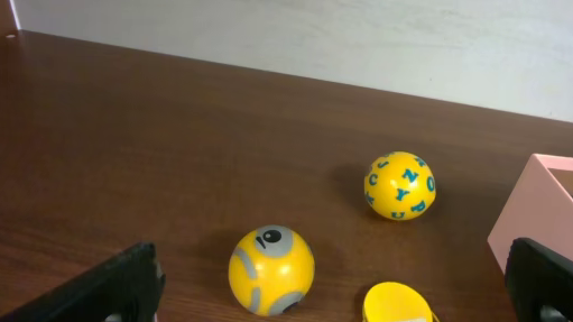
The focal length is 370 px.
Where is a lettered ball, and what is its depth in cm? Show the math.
Location: (399, 184)
Endpoints: (366, 190), (435, 181)
Size in pixels = √((435 - 366)² + (190 - 181)²) = 70 px
Real size ≈ 6.3 cm
Depth = focal length × real size / size in pixels = 370 × 6.3 / 70 = 33.3 cm
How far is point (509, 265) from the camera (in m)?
0.10
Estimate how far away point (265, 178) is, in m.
0.38
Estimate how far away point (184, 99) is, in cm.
49.5
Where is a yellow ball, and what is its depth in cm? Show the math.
Location: (273, 258)
Endpoints: (233, 293), (307, 247)
Size in pixels = √((307 - 233)² + (293 - 247)²) = 87 px
Real size ≈ 5.6 cm
Depth = focal length × real size / size in pixels = 370 × 5.6 / 87 = 23.8 cm
